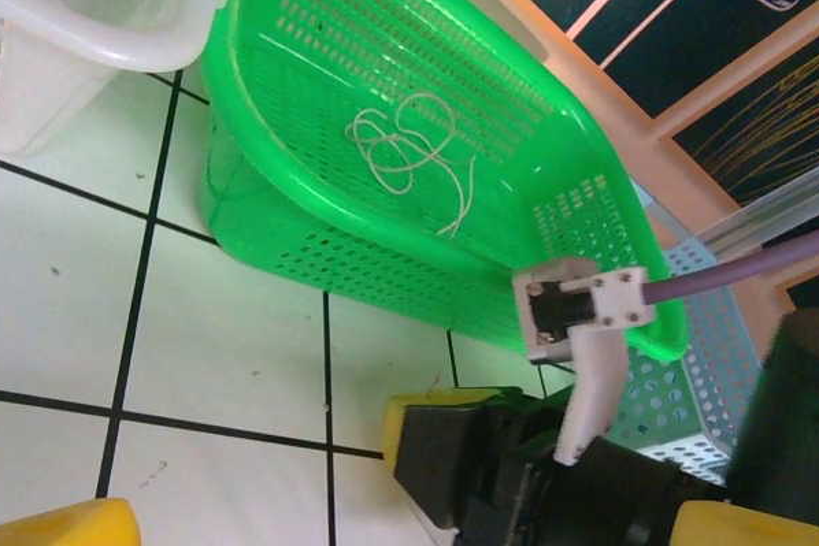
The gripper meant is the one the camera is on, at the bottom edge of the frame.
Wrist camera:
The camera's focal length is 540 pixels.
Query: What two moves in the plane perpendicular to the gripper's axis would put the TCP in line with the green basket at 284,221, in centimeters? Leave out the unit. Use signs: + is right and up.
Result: -5.1, 1.0
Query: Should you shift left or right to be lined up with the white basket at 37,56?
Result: left
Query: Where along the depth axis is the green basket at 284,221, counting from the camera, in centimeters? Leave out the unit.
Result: 23.7
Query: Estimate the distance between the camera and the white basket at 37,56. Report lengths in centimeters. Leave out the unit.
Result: 16.1
